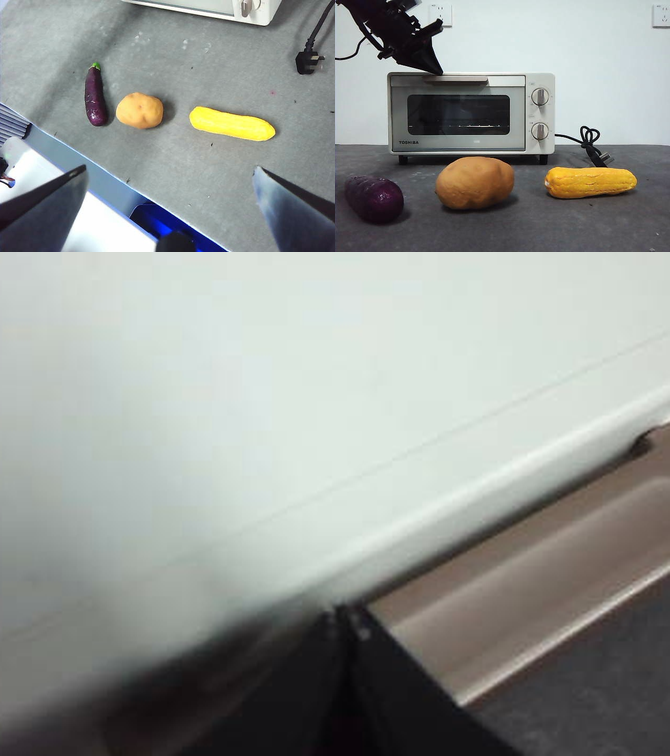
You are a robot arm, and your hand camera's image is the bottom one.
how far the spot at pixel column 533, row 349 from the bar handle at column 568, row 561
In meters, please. 0.047m
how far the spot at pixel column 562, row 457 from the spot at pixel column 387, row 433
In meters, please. 0.037m
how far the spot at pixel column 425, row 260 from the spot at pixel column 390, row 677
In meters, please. 0.122m
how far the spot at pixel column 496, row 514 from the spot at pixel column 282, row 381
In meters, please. 0.052m
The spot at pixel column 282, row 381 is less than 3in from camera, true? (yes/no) no
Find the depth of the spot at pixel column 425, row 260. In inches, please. 7.8in
